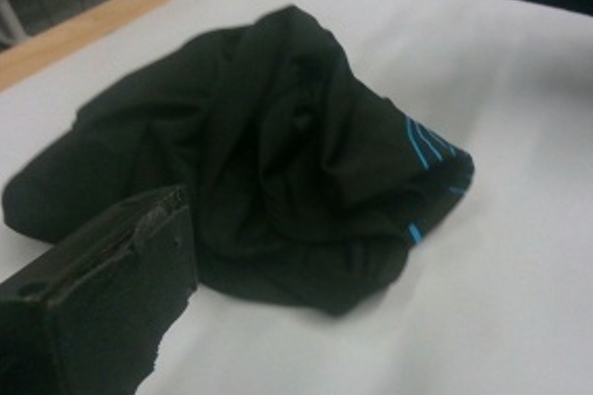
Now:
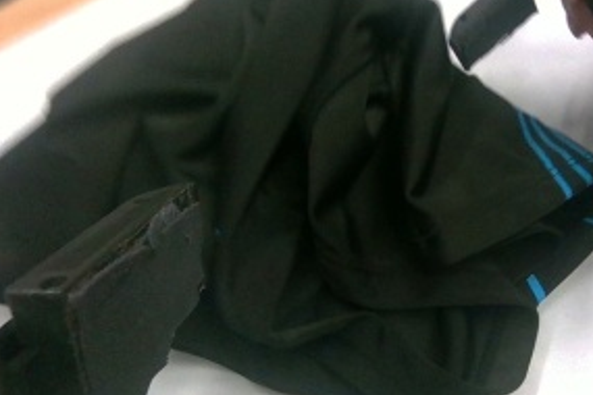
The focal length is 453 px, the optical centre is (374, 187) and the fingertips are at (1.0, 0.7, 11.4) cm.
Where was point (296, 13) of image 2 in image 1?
[252, 54]
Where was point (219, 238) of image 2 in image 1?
[201, 195]
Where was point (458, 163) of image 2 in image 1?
[358, 146]
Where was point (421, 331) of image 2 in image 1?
[334, 254]
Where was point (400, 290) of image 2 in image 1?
[320, 228]
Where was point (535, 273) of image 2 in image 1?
[413, 222]
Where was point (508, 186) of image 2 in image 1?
[388, 160]
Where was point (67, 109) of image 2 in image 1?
[96, 115]
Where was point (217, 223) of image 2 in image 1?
[198, 187]
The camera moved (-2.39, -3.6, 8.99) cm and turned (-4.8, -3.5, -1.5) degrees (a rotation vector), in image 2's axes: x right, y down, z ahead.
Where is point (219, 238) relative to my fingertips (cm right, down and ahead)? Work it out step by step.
In image 1: (201, 195)
Lens distortion: small
Without the rotation = (201, 195) rotated by (4.8, 3.5, 1.5) degrees = (232, 153)
Parallax in y = 153 - 238 = -85 px
Pixels from centre = 153 - 187 = -34 px
Depth = (focal length * move down - pixels from centre * move ahead) / parallax = (453 * (-3.6) - (-34) * 8.99) / (-85) = (-1630.8 - (-305.66)) / (-85) = -1325.14 / (-85) = 15.6 cm
Right of the camera = (x - centre x) * depth / focal length = (219 - 374) * 15.6 / 453 = -5.3 cm
Down from the camera = (y - centre y) * depth / focal length = (238 - 187) * 15.6 / 453 = 1.8 cm
From the fingertips = (right, down, depth) - fingertips = (-5.3, 1.8, 15.6) - (1.0, 0.7, 11.4) = (-6.3, 1.1, 4.2) cm
Between the fingers? no
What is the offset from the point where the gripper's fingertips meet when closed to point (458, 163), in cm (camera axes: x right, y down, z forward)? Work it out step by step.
In image 1: (358, 146)
Lens distortion: small
Without the rotation = (358, 146) rotated by (4.8, 3.5, 1.5) degrees = (387, 107)
Parallax in x = 387 - 458 = -71 px
Pixels from centre = 387 - 374 = 13 px
Depth = (focal length * move right - pixels from centre * move ahead) / parallax = (453 * (-2.39) - 13 * 8.99) / (-71) = (-1082.67 - 116.87) / (-71) = -1199.54 / (-71) = 16.9 cm
Right of the camera = (x - centre x) * depth / focal length = (458 - 374) * 16.9 / 453 = 3.1 cm
Down from the camera = (y - centre y) * depth / focal length = (163 - 187) * 16.9 / 453 = -0.9 cm
From the fingertips = (right, down, depth) - fingertips = (3.1, -0.9, 16.9) - (1.0, 0.7, 11.4) = (2.1, -1.6, 5.5) cm
Between the fingers? no
